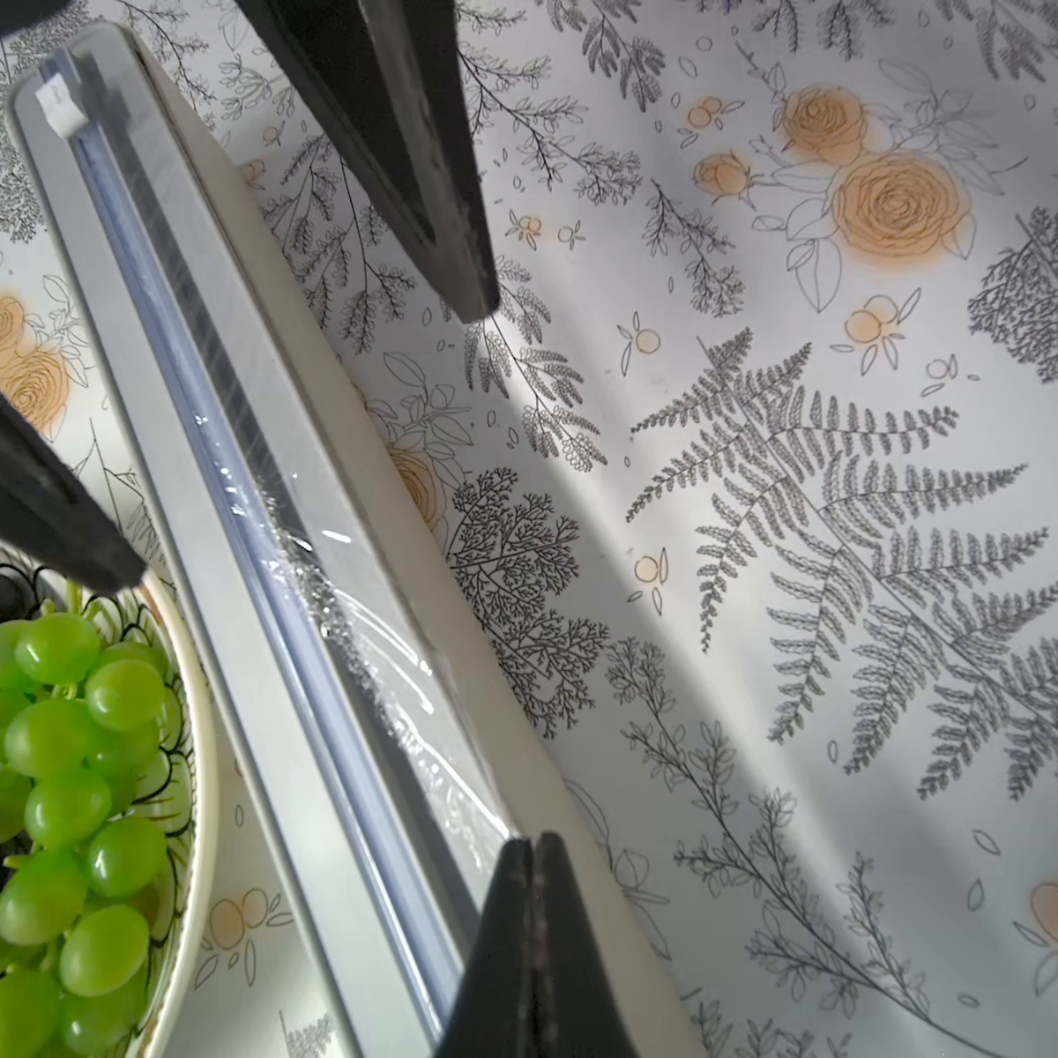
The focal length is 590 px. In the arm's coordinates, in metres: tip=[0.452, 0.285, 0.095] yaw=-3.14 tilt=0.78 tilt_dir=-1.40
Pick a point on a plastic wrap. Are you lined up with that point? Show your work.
Plastic wrap: at (402, 677)
Going straight down, the gripper lands at: (569, 815)
Gap right in the image ≈ -0.032 m
Gap up in the image ≈ 0.030 m
Image right, in the arm's axes = (cos(yaw), sin(yaw)) = (cos(-3.14), sin(-3.14)) = (-1.000, -0.002)
Image up, in the arm's axes = (-sin(yaw), cos(yaw)) = (0.002, -1.000)
Move = gap right · image right + gap up · image up = -0.032 · (-1.000, -0.002) + 0.030 · (0.002, -1.000) = (0.032, -0.030) m
New position = tip + move = (0.452, 0.285) + (0.032, -0.030) = (0.484, 0.255) m
Length of the move = √(0.032² + (-0.030)²) = 0.044 m
Lined up (within 0.02 m)? 0.044 ≥ 0.02, so no
